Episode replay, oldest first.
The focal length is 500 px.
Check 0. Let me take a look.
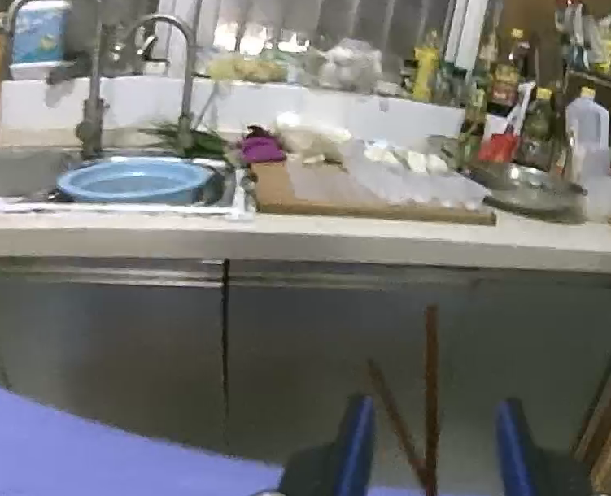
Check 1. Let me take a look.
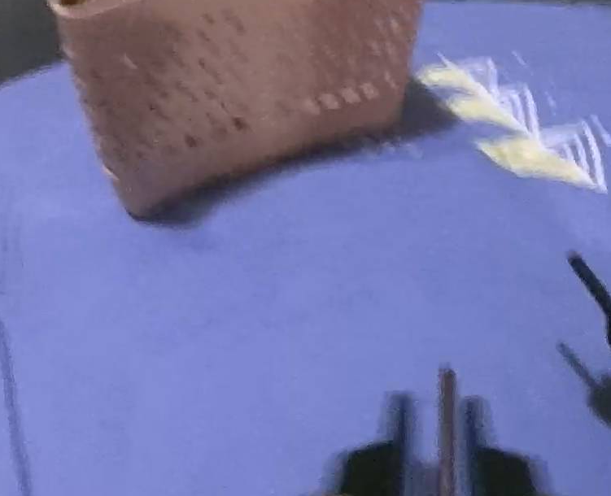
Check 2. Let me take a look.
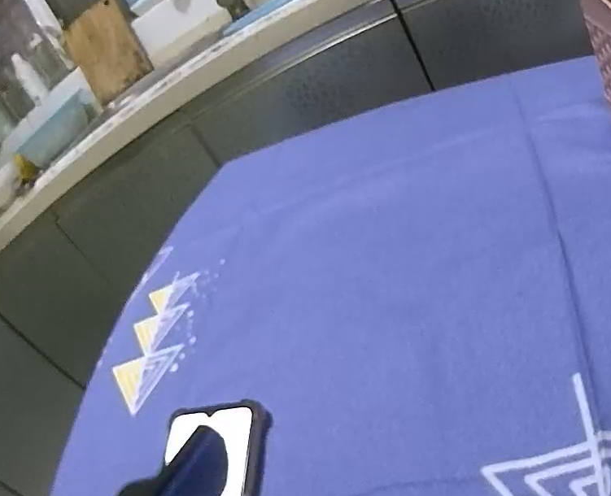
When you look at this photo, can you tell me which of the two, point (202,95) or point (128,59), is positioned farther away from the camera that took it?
point (128,59)
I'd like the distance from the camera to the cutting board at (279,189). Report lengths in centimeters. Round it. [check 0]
80 centimetres
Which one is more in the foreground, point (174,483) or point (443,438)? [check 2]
point (174,483)
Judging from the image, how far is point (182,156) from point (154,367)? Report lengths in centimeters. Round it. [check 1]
9 centimetres
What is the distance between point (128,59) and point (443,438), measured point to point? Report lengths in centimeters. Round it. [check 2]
132 centimetres
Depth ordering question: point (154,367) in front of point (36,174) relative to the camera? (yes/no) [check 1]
yes
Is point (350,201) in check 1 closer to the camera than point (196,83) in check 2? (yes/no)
yes
